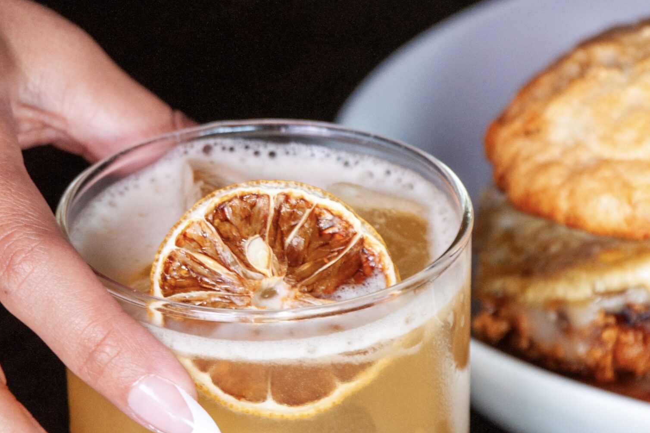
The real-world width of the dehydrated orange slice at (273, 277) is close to 1.9 inches.
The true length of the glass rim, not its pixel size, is 3.2 inches.
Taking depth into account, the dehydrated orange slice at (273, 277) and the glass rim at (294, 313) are 1.0 inches apart.
